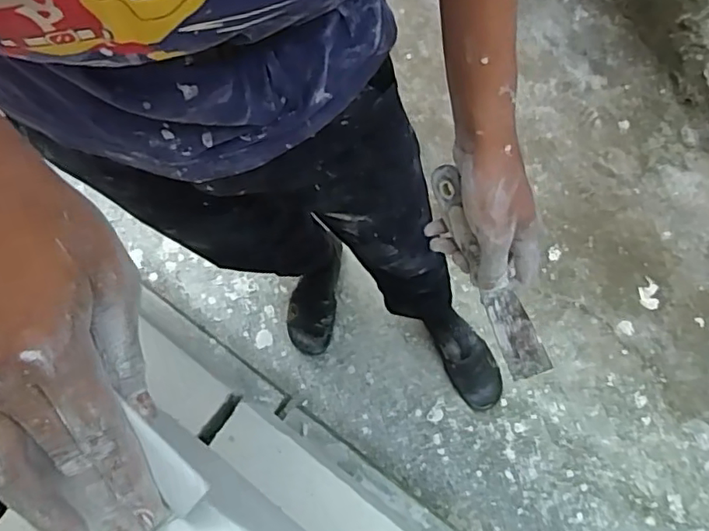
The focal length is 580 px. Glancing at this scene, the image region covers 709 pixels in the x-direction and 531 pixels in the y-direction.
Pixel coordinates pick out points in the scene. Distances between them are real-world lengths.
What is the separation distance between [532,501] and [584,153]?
0.853 metres

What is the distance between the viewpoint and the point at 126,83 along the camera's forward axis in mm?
414

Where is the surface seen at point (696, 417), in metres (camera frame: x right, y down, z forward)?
(0.775, 0.344, 1.305)

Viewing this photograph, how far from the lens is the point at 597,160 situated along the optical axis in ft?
4.782

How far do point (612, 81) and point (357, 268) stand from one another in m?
0.812

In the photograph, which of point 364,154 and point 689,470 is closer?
point 364,154

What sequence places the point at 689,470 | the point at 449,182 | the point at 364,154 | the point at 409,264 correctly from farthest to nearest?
the point at 689,470, the point at 409,264, the point at 364,154, the point at 449,182

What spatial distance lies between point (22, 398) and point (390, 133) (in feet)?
1.492

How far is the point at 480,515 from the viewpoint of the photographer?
1.228 metres

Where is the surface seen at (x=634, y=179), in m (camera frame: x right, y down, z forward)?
(0.699, -0.214, 1.439)

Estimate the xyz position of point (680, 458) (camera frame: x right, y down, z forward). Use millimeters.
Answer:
(726, 430, 1284)

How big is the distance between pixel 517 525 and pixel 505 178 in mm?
1037

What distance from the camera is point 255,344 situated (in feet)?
4.442

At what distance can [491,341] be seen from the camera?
1.334m

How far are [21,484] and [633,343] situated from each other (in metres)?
1.362

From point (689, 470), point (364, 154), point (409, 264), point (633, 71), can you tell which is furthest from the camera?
point (633, 71)

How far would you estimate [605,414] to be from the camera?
1.313 meters

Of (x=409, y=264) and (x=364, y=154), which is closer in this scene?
(x=364, y=154)

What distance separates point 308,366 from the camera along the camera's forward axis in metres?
1.336

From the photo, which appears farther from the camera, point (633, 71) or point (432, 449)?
point (633, 71)

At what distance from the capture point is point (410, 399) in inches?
51.90

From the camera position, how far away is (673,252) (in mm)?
1397

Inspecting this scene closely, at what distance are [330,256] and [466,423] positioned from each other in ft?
1.600
